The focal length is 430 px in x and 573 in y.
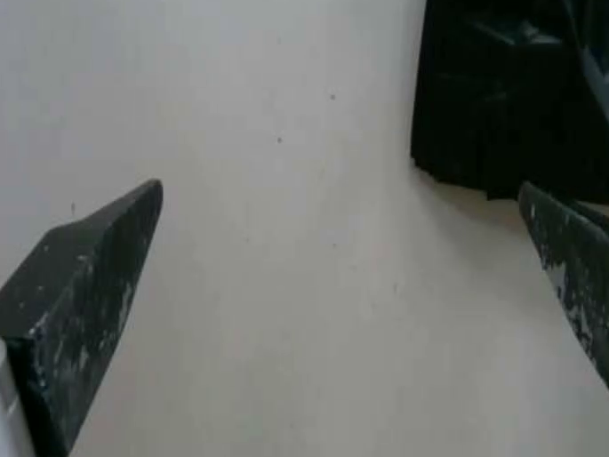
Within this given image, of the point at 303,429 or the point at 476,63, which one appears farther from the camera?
the point at 303,429

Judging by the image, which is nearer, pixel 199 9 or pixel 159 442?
pixel 199 9

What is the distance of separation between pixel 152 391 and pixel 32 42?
363 millimetres

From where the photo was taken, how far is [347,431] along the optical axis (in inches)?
23.77

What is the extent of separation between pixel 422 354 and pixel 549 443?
19.9cm

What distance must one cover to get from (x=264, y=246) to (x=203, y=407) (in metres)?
0.200

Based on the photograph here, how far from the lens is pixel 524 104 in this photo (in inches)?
17.14

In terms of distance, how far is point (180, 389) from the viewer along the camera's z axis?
0.601 metres

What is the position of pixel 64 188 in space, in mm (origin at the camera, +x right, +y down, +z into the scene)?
(-297, -37, 538)

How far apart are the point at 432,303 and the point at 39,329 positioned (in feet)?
1.715

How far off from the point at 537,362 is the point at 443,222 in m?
0.191

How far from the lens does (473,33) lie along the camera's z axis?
1.414ft

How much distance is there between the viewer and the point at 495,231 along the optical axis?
522 mm

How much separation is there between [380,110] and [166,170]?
259 mm

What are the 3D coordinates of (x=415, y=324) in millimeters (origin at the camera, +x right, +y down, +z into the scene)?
(142, 91, 558)

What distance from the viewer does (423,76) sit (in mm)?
461

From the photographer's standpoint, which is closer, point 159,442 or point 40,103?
point 40,103

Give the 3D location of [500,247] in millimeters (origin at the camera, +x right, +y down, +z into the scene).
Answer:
(238, 17, 526)

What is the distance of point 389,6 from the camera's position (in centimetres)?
46.3

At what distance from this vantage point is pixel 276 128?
1.654ft

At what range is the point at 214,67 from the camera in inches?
19.31
